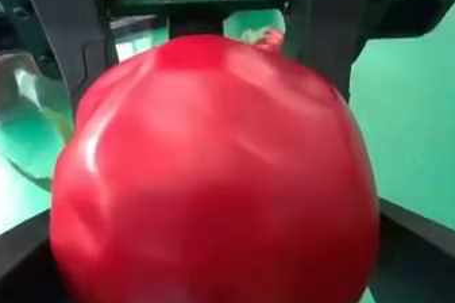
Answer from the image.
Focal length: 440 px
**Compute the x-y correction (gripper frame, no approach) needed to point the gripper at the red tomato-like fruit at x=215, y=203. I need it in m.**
left 0.006 metres / up 0.022 metres

